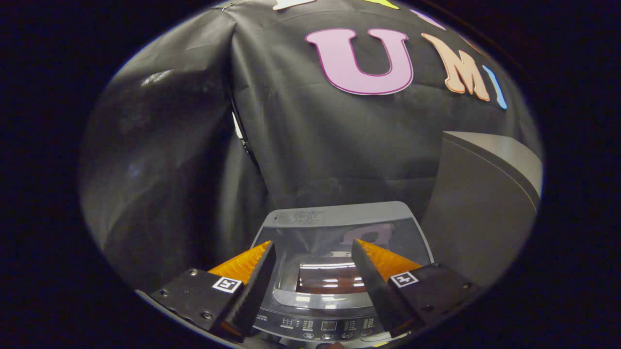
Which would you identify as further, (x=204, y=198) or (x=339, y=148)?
(x=339, y=148)

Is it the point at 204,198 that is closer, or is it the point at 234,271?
the point at 234,271

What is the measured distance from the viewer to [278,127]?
0.36 m

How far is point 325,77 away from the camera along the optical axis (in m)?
0.30

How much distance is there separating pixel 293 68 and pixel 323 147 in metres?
0.25

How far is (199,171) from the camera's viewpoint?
261 millimetres

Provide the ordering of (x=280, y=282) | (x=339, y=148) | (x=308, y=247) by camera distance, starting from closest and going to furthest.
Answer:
(x=280, y=282)
(x=308, y=247)
(x=339, y=148)

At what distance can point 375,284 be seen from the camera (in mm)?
75

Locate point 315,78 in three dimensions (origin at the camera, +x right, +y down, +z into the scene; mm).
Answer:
(4, -278, 303)

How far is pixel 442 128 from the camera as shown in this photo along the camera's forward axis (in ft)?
1.02

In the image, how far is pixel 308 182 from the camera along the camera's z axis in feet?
1.47

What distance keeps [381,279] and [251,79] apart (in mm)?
454

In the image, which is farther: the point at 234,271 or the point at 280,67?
the point at 280,67

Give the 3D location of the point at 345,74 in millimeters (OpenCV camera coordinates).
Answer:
(74, -287, 287)

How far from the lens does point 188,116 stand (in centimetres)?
21.6

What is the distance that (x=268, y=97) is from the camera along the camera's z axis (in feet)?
1.05

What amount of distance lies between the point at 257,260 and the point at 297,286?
143mm

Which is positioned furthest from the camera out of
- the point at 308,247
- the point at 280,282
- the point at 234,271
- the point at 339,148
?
the point at 339,148

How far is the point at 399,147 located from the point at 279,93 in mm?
341

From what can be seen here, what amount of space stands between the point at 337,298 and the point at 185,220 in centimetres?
30.6

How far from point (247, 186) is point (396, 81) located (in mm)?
482

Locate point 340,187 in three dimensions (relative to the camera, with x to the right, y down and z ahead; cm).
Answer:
(7.9, 2.1, 45.8)

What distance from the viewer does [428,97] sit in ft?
0.90
